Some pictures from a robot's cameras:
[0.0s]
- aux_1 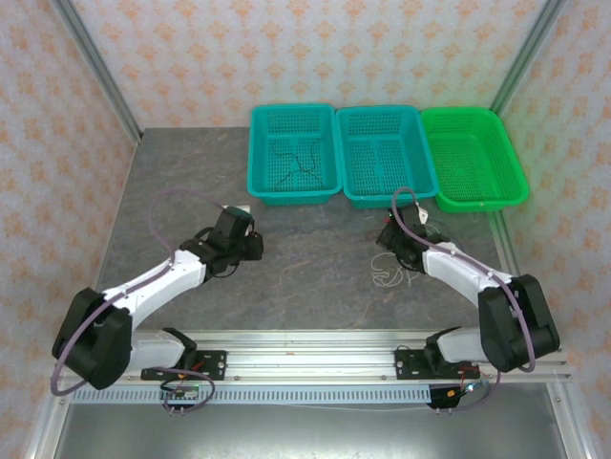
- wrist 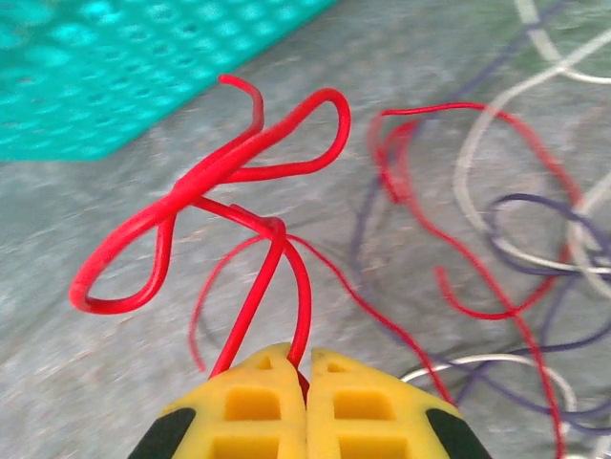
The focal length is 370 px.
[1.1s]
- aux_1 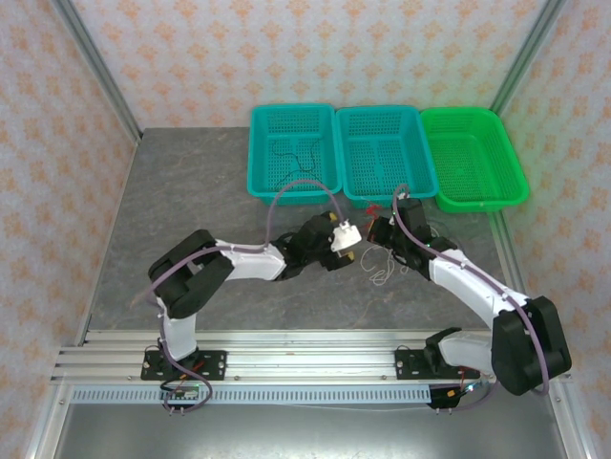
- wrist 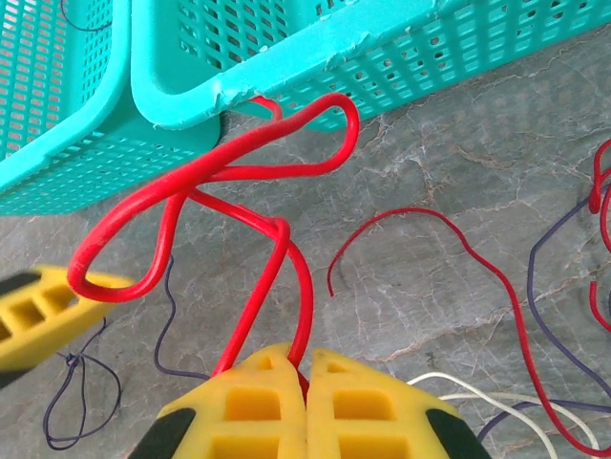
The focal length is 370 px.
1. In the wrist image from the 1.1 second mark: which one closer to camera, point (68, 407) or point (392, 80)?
point (392, 80)
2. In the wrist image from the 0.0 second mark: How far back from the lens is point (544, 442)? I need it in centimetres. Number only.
11.9
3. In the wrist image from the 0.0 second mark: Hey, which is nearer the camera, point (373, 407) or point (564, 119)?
point (373, 407)
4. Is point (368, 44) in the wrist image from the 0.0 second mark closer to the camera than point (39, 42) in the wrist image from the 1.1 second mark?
Yep
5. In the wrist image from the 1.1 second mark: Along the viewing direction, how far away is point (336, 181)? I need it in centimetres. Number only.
21.9
